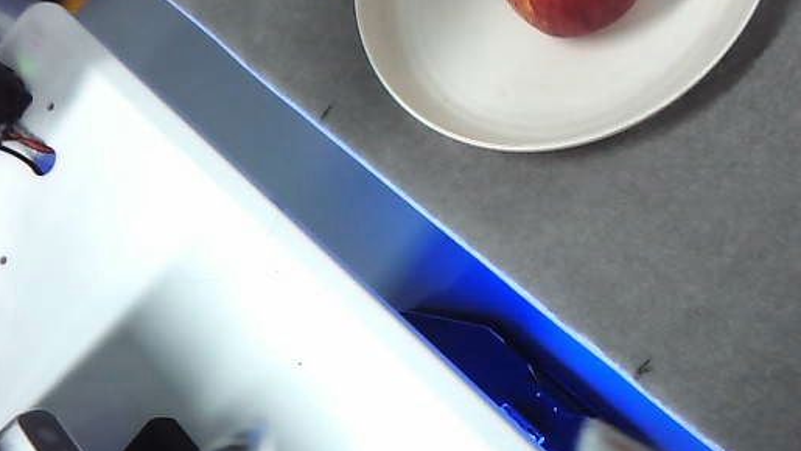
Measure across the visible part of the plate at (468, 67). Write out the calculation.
True size ~ 17.9 cm
Edges: (363, 42), (733, 42)
Size in pixels = 733 - 363 = 370 px
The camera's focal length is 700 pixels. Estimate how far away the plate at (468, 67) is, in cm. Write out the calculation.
Depth = focal length * true size / size in pixels = 700 * 17.9 / 370 = 33.9 cm
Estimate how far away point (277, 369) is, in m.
0.373
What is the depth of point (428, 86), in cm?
36.3
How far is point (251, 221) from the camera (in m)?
0.393
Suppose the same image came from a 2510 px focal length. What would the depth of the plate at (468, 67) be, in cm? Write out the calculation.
Depth = focal length * true size / size in pixels = 2510 * 17.9 / 370 = 121.4 cm
